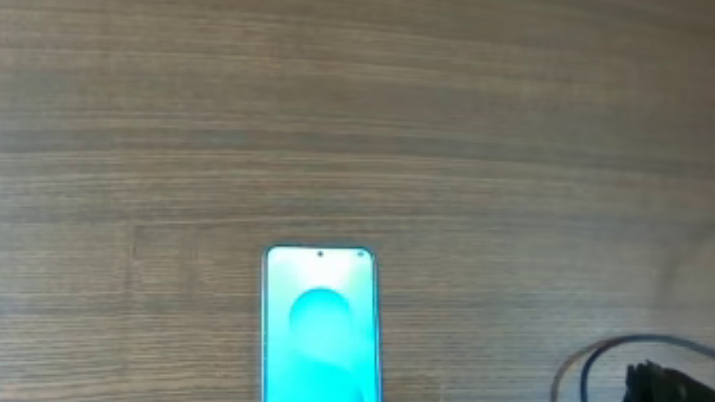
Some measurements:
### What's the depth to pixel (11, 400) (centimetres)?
36.5 centimetres

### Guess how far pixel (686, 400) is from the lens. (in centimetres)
9.1 centimetres

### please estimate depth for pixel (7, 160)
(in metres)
0.391 metres

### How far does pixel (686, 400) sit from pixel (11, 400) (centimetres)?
36.6 centimetres

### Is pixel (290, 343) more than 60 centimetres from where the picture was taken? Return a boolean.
false

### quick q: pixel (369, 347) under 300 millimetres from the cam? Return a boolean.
false

